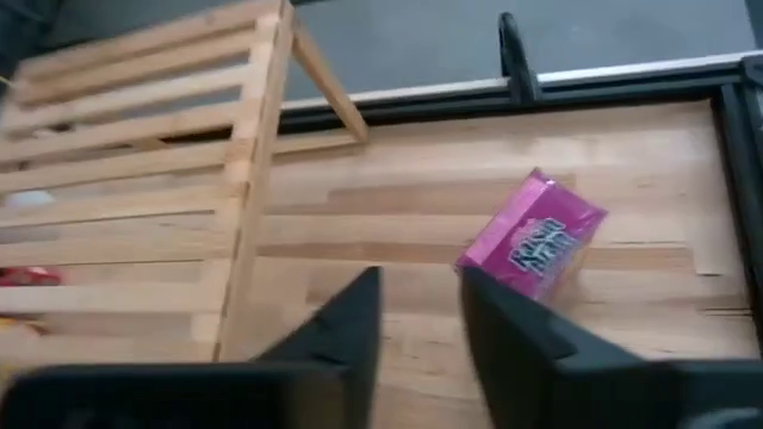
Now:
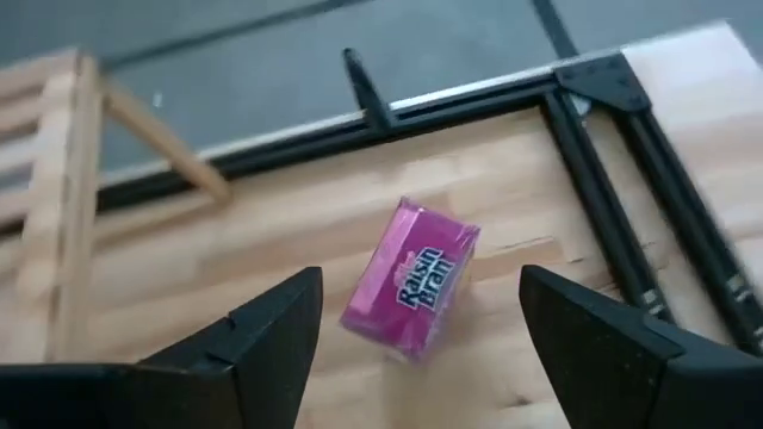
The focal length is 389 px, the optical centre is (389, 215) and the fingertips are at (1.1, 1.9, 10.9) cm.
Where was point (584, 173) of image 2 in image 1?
[748, 183]
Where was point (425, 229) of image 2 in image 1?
[551, 201]
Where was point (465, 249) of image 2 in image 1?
[587, 229]
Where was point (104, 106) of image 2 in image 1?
[293, 45]
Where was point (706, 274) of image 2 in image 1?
out of view
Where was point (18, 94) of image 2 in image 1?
[237, 27]
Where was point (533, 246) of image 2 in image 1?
[660, 248]
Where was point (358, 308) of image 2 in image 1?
[472, 258]
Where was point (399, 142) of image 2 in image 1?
[539, 115]
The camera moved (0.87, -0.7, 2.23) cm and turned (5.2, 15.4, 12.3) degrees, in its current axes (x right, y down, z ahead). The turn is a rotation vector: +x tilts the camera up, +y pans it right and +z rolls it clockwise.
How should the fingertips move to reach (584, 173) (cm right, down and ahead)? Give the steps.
In image 1: (748, 183)
Lens distortion: small
With the camera's turn undone = (748, 183) rotated by (-5.2, -15.4, -12.3) degrees = (580, 168)
Shift in y = 168 - 173 = -5 px, too small to triangulate
Depth by eye ≈ 30.5 cm
Right of the camera = (x - centre x) * depth / focal length = (584 - 389) * 30.5 / 389 = 15.3 cm
Down from the camera = (y - centre y) * depth / focal length = (173 - 215) * 30.5 / 389 = -3.3 cm
Offset = (right, down, depth) - fingertips = (15.3, -3.3, 30.5) - (1.1, 1.9, 10.9) = (14.2, -5.2, 19.6) cm
Between the fingers? no
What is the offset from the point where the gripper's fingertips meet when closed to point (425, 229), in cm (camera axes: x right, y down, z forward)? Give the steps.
In image 1: (551, 201)
Lens distortion: small
With the camera's turn undone = (551, 201) rotated by (-5.2, -15.4, -12.3) degrees = (436, 215)
Shift in y = 215 - 229 = -14 px
Pixels from centre = 215 - 215 = 0 px
Depth = (focal length * move down - pixels from centre * move ahead) / shift = (389 * (-0.7) - 0 * 2.23) / (-14) = (-272.3 - 0) / (-14) = -272.3 / (-14) = 19.4 cm
Right of the camera = (x - centre x) * depth / focal length = (425 - 389) * 19.4 / 389 = 1.8 cm
Down from the camera = (y - centre y) * depth / focal length = (229 - 215) * 19.4 / 389 = 0.7 cm
Offset = (right, down, depth) - fingertips = (1.8, 0.7, 19.4) - (1.1, 1.9, 10.9) = (0.7, -1.2, 8.5) cm
Between the fingers? no
